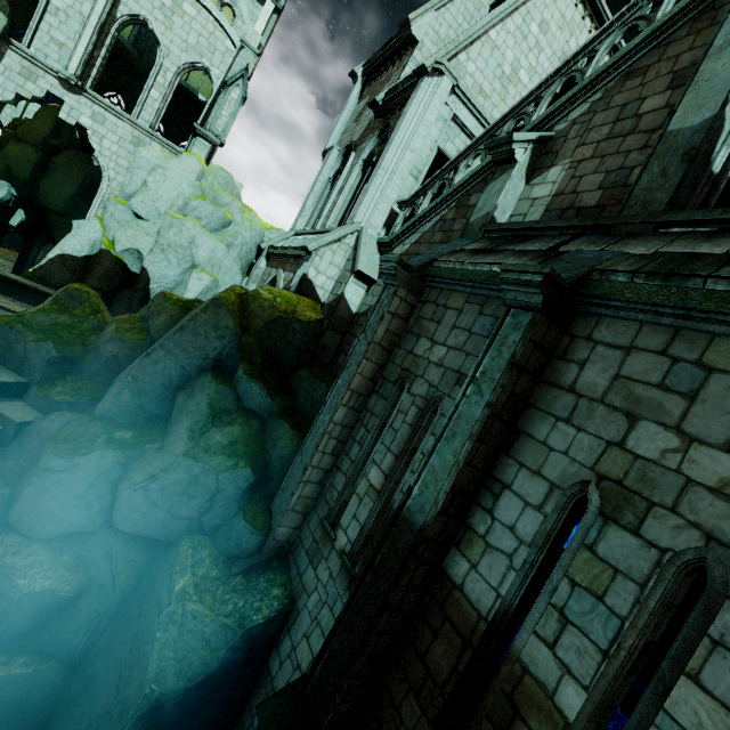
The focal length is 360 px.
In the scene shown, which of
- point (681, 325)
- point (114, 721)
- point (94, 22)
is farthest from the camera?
point (94, 22)

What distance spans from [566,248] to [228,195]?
15.6 m

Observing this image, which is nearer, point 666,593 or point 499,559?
point 666,593

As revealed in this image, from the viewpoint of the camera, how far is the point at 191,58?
19266 mm

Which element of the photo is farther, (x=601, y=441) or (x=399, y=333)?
(x=399, y=333)

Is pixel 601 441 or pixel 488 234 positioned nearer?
pixel 601 441

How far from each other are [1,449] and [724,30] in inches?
539

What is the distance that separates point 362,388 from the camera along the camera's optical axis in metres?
7.08

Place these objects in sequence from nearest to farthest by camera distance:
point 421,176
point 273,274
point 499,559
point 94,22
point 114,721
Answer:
point 499,559 → point 114,721 → point 421,176 → point 273,274 → point 94,22

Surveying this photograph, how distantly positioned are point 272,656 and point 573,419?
6.41 meters

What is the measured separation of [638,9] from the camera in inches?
264

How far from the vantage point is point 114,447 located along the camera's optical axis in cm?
688

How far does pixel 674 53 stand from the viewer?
5898 mm

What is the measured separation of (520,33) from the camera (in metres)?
12.2

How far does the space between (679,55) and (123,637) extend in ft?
44.1

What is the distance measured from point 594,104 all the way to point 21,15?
4094 cm

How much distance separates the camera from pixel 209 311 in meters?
8.00

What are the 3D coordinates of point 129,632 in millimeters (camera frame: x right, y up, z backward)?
(-4126, -4686, -6395)

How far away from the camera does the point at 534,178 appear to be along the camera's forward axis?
734 cm

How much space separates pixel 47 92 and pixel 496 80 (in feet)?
67.0

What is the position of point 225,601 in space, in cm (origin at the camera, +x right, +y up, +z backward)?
(-245, -415, -640)

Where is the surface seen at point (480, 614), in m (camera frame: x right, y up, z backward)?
(1.28, -2.76, -4.04)

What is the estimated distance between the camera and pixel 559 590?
11.6ft
